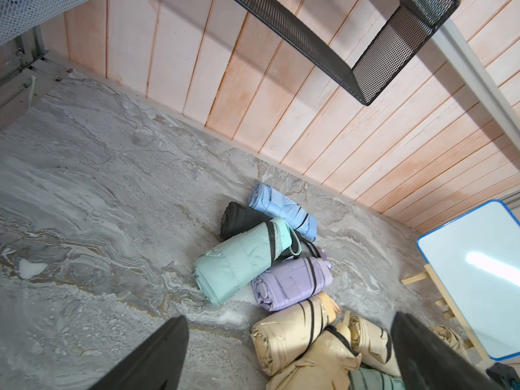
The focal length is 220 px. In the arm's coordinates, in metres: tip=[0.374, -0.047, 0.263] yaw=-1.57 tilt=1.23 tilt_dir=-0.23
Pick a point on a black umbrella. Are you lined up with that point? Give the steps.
Black umbrella: at (240, 219)
Going straight down, the gripper lands at: (172, 367)
Error right in the picture ~ 0.036 m
Error up in the picture ~ 0.183 m
Picture right, in the arm's axes = (cos(yaw), sin(yaw)) = (cos(-1.57), sin(-1.57)) = (0.001, -1.000)
Picture up, in the arm's axes = (-sin(yaw), cos(yaw)) = (1.000, 0.001)
Move = error right * picture right + error up * picture up = 0.036 * (0.001, -1.000) + 0.183 * (1.000, 0.001) = (0.183, -0.036) m
Goal = tip + move = (0.374, -0.047) + (0.183, -0.036) = (0.557, -0.083) m
Distance to move = sqrt(0.183**2 + (-0.036)**2) = 0.187 m
Lined up (within 0.02 m)? 0.187 >= 0.02, so no
